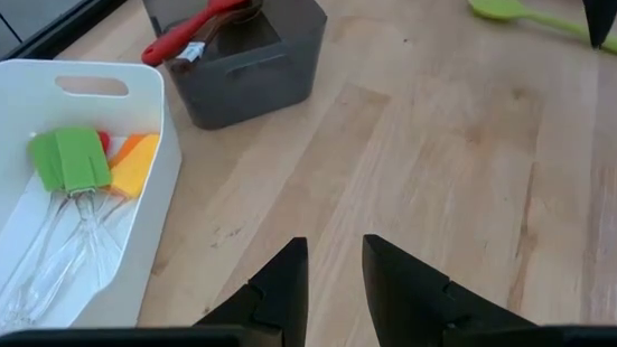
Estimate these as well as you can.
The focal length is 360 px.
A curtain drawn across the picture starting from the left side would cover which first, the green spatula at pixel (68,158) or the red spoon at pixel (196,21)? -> the green spatula
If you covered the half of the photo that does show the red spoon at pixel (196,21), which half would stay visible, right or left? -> right
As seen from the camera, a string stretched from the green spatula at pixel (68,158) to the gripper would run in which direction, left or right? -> right
